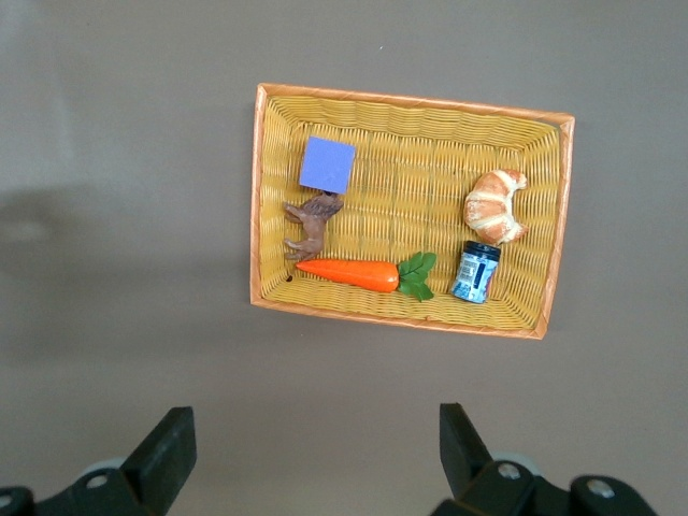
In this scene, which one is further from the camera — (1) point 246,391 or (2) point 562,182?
(1) point 246,391

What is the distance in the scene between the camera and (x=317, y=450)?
63.6 cm

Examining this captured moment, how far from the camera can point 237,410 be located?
633 millimetres

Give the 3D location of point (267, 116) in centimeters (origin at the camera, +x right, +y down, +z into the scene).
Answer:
(-9.8, -17.8, 51.6)

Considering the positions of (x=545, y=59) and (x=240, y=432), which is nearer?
(x=545, y=59)

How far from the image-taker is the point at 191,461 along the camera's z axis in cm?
14.7

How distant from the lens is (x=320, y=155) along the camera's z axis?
51.3 cm

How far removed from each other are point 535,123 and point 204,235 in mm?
467

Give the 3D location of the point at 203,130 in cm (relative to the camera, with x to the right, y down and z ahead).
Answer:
(-20.1, -18.2, 58.4)

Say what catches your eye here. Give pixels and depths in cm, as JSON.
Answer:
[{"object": "orange-rimmed yellow wicker tray", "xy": [269, 204], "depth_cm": 54.8}]

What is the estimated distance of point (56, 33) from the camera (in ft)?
1.885

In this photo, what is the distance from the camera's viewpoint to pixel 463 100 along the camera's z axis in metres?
0.565

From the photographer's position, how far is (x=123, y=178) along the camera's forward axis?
23.50 inches

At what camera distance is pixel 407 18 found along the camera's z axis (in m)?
0.554

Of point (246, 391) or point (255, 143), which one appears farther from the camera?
point (246, 391)

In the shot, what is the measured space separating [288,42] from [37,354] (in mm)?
599

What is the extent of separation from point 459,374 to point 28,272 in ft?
2.174

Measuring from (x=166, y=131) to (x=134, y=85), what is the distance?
7.6 cm
